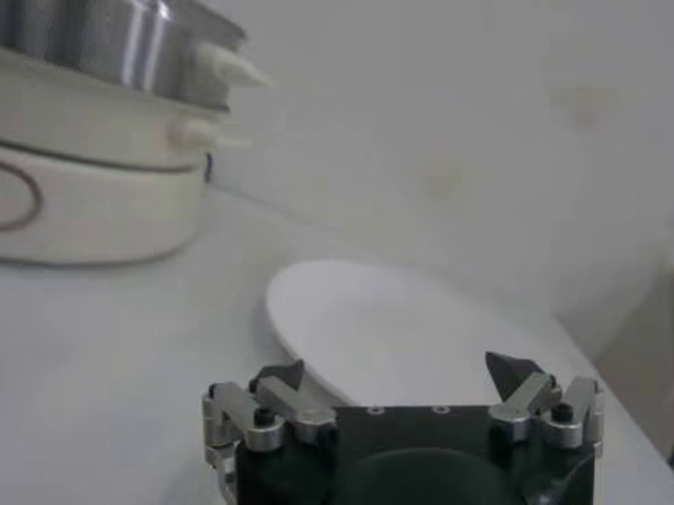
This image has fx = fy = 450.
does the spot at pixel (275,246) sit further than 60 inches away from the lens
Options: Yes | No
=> No
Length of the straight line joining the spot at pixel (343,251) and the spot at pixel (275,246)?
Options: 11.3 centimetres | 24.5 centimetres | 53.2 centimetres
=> 11.3 centimetres
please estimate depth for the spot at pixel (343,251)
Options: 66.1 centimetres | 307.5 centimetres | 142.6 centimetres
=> 66.1 centimetres
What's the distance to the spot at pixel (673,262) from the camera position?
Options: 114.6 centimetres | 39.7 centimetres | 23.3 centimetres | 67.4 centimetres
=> 67.4 centimetres
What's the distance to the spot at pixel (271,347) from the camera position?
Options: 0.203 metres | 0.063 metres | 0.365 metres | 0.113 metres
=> 0.365 metres
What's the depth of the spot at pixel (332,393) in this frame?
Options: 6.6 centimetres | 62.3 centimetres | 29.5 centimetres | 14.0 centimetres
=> 29.5 centimetres
